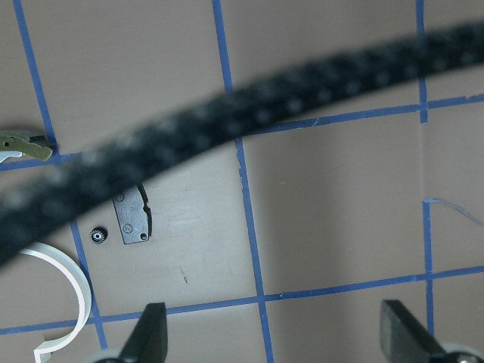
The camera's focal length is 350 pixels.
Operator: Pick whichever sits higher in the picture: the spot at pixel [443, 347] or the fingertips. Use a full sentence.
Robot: The fingertips are higher in the picture.
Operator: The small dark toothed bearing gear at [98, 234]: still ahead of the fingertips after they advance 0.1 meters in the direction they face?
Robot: yes
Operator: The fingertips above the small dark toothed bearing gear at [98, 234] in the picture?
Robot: No.
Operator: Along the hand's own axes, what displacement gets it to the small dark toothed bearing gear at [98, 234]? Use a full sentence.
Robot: The gripper should go 0.213 meters left, 0.049 meters down and 0.314 meters forward.
